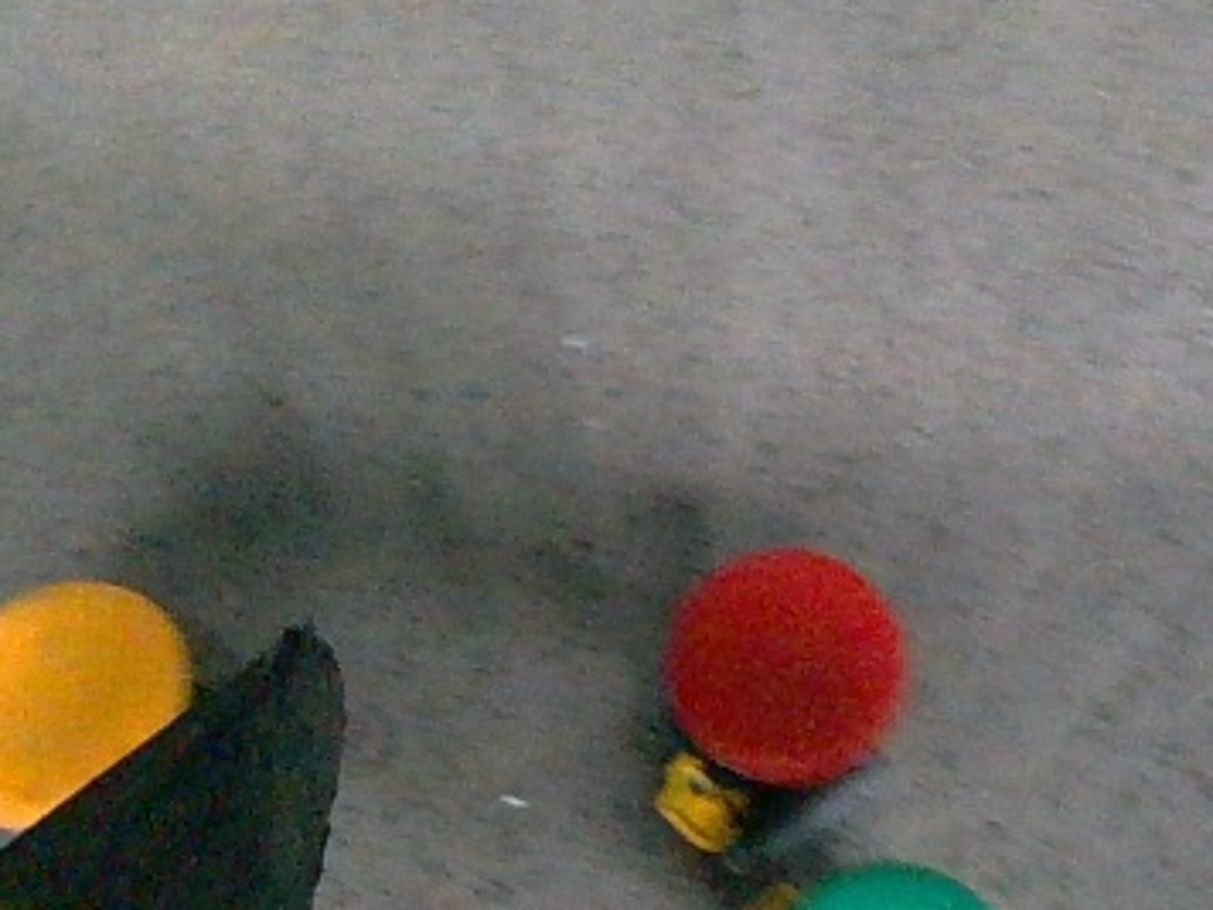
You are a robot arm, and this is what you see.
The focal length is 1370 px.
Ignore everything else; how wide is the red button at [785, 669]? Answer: around 3.7 cm
